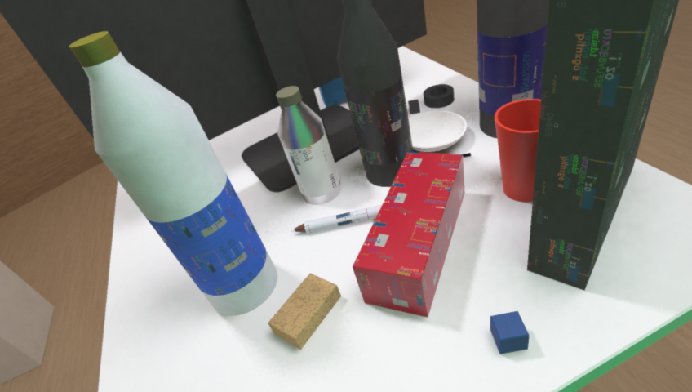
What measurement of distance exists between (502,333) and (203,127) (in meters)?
0.48

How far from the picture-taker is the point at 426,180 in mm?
477

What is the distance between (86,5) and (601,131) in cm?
54.6

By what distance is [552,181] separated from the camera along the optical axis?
0.34 metres

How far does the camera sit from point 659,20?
0.932 feet

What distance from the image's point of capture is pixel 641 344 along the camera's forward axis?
35.9cm

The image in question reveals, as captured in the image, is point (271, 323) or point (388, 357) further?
point (271, 323)

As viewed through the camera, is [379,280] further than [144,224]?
No

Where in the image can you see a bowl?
(436, 130)

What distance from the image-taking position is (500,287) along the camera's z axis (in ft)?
1.38

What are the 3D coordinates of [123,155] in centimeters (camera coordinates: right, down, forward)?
(-18.1, -3.3, 32.8)

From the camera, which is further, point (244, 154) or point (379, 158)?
point (244, 154)

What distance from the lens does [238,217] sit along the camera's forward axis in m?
0.42

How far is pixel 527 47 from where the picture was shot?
0.52 metres

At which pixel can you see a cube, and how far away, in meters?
(509,332), 0.355 meters

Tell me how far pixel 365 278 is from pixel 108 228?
2.24 metres

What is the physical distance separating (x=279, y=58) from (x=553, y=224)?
0.43m

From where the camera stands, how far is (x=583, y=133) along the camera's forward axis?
0.30 meters

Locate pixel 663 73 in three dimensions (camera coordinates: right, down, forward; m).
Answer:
(1.658, -0.638, 2.109)

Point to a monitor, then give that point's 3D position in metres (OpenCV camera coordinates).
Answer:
[213,58], at (-0.186, -0.193, 0.567)
